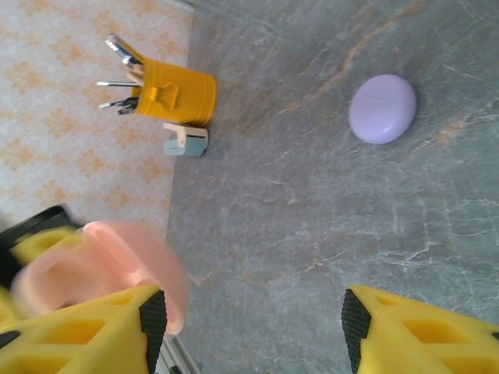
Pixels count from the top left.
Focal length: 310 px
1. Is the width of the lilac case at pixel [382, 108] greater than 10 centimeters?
no
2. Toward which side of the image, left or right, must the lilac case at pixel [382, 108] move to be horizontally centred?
left
